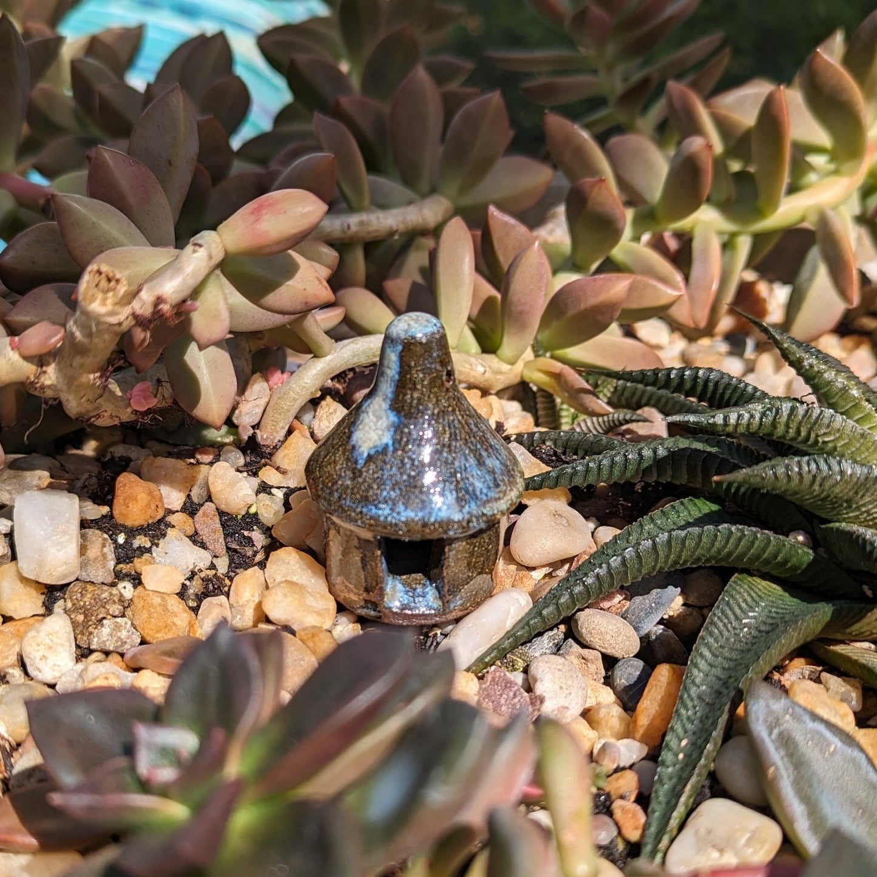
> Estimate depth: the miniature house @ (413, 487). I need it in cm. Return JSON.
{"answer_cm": 23.7}
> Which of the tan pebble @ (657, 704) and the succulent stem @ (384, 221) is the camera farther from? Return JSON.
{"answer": "succulent stem"}
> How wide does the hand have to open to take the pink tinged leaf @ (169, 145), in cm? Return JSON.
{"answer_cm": 1.2}
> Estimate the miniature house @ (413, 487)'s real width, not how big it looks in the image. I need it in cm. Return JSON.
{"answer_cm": 3.4}
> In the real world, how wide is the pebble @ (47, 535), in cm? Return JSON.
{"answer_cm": 1.1}
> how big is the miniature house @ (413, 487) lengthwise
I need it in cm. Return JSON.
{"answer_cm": 5.0}
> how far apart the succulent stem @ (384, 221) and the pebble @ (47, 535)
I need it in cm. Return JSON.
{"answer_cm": 10.0}
